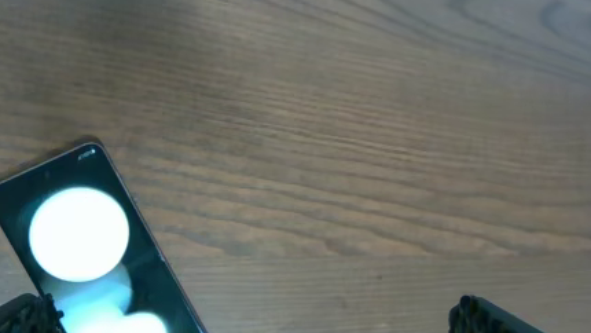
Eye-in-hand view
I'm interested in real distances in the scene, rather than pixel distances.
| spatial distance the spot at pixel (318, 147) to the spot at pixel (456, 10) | 22.8cm |
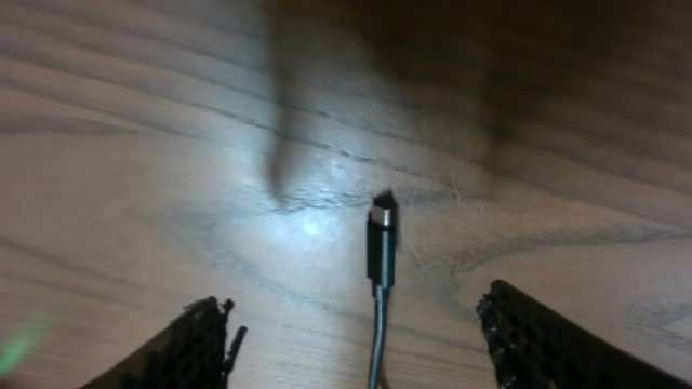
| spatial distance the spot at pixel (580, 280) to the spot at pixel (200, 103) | 15.2cm |
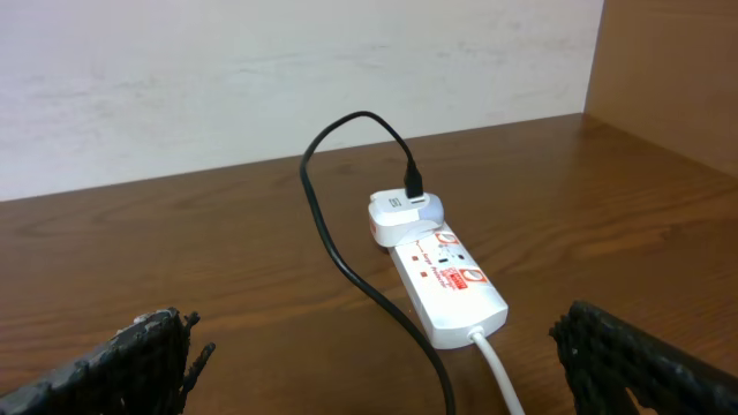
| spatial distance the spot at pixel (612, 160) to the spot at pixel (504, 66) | 22.7cm |
